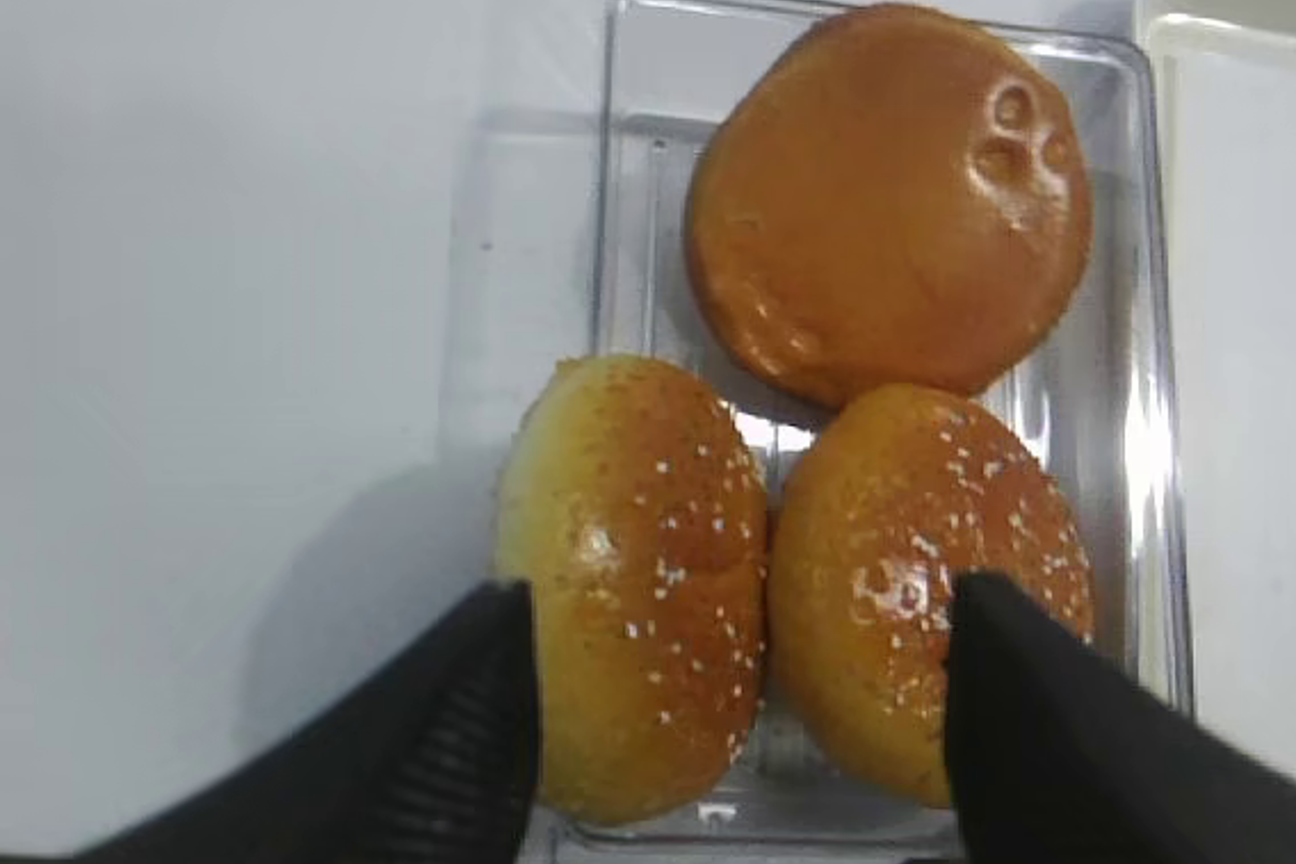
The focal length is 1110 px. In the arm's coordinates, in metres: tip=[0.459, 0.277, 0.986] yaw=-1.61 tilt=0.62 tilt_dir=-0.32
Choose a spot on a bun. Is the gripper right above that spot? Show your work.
Bun: pixel (630, 516)
Where the gripper would land: (651, 693)
Offset right in the picture: about -0.004 m
Offset up in the picture: about 0.031 m
Picture right, in the arm's axes = (cos(yaw), sin(yaw)) = (cos(-1.61), sin(-1.61)) = (-0.039, -0.999)
Picture up, in the arm's axes = (-sin(yaw), cos(yaw)) = (0.999, -0.039)
Move = offset right * picture right + offset up * picture up = -0.004 * (-0.039, -0.999) + 0.031 * (0.999, -0.039) = (0.031, 0.003) m
Goal = tip + move = (0.459, 0.277) + (0.031, 0.003) = (0.490, 0.280) m
Distance to move = sqrt(0.031^2 + 0.003^2) = 0.031 m
Lined up (within 0.02 m)? 0.031 >= 0.02, so no
